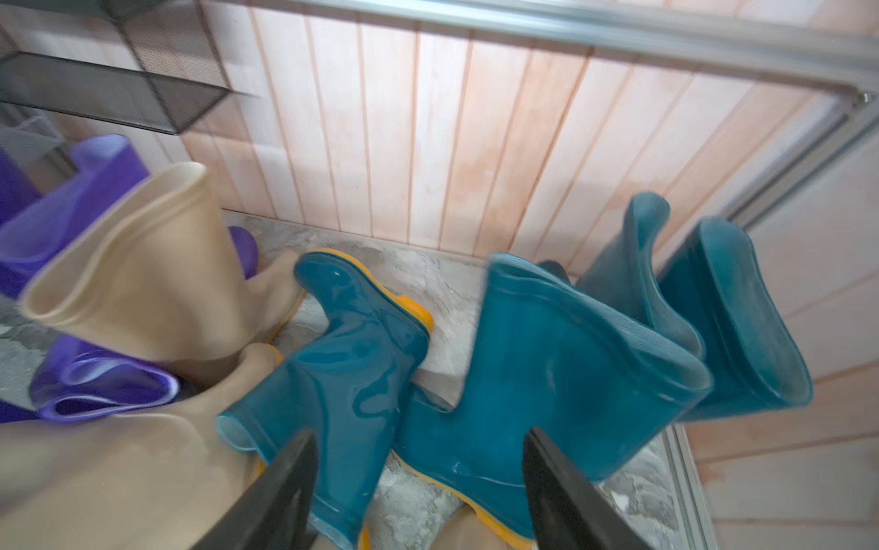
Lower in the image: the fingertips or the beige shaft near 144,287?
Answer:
The fingertips.
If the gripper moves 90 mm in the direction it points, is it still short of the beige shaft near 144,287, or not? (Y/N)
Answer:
Y.
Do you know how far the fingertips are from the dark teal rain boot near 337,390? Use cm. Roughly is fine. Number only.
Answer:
26
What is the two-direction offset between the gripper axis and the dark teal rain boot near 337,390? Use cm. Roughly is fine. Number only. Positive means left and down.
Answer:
9, 16
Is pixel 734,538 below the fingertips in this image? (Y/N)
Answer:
Y.
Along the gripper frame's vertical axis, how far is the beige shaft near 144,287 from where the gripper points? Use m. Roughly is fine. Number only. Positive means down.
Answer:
0.05
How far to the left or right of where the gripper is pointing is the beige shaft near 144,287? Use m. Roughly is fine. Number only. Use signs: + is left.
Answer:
0.25
